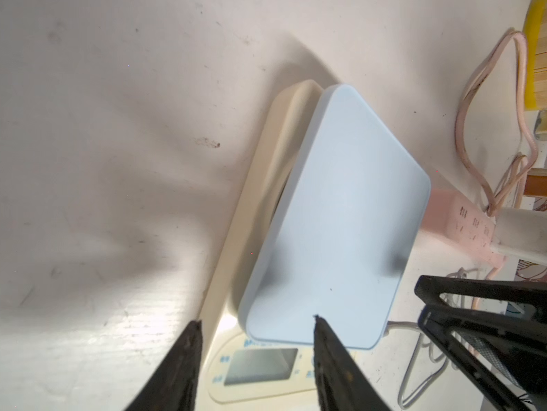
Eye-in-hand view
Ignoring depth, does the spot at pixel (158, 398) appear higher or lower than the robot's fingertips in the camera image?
Lower
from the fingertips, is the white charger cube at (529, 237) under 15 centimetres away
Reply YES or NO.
NO
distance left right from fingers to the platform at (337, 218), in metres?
0.044 metres right
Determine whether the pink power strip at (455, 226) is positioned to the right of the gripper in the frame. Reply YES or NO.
YES
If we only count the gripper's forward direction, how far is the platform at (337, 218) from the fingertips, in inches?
Around 1.7 inches
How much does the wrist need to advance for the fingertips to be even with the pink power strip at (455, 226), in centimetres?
Around 13.0 centimetres
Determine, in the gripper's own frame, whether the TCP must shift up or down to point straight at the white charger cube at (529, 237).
Down
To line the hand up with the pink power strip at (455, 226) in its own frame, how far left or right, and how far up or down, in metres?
0.197 metres right, then 0.037 metres down
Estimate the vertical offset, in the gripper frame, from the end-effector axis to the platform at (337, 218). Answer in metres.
0.024 metres up
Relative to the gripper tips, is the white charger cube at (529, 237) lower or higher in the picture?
Higher
